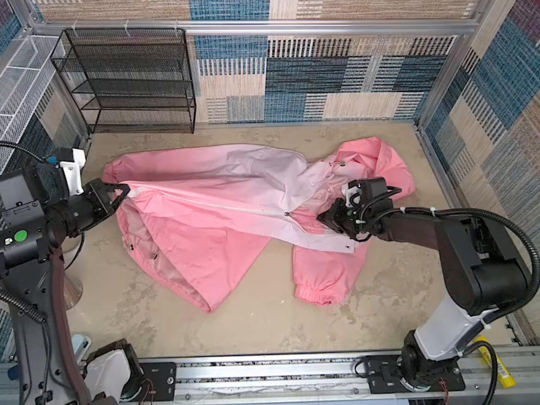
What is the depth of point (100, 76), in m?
1.104
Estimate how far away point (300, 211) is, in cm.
94.1
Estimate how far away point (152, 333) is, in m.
0.816
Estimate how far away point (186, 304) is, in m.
0.851
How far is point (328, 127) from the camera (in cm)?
122.9
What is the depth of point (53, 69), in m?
0.895
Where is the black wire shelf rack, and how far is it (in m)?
(123, 81), 1.119 m
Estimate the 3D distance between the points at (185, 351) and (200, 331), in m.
0.051
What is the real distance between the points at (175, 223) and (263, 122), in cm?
58.3
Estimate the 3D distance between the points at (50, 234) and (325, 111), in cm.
98.0
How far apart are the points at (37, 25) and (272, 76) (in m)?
0.669
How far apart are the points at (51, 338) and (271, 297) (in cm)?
55.2
